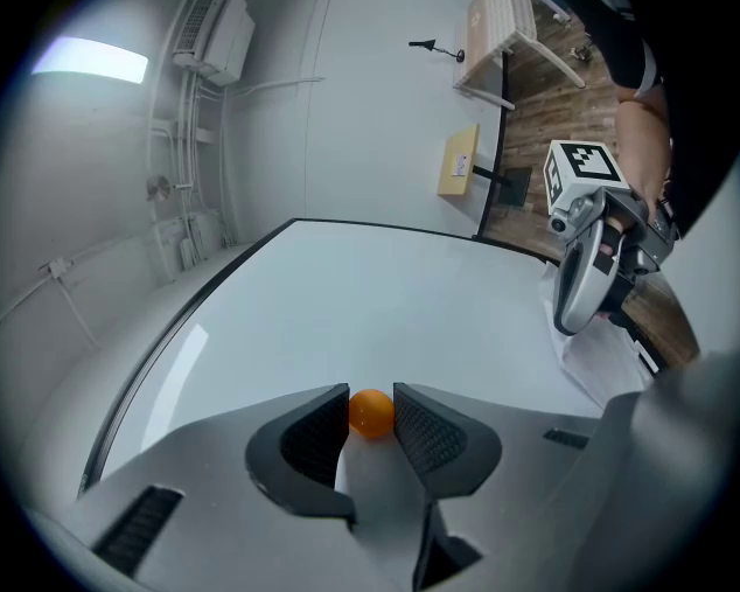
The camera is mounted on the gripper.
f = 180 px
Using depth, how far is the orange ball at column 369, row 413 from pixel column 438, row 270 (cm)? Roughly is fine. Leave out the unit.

25

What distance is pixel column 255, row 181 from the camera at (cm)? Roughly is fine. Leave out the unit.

157

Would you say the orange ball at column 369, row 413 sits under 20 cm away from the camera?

Yep

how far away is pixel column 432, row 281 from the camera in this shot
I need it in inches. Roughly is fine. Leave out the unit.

10

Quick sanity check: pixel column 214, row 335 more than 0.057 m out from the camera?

Yep

